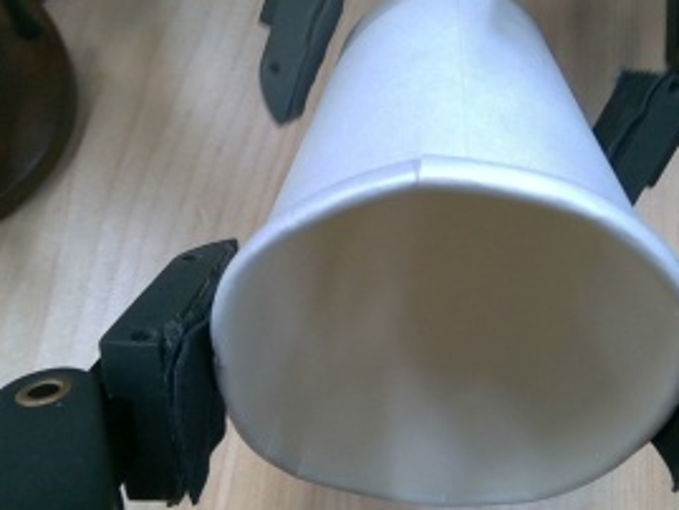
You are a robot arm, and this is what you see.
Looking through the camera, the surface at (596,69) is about 23.8 centimetres away.
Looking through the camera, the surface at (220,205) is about 19.4 centimetres away.
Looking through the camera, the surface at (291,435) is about 8.7 centimetres away.
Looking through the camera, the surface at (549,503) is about 18.0 centimetres away.
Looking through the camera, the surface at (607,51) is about 24.2 centimetres away.
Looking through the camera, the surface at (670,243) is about 21.8 centimetres away.
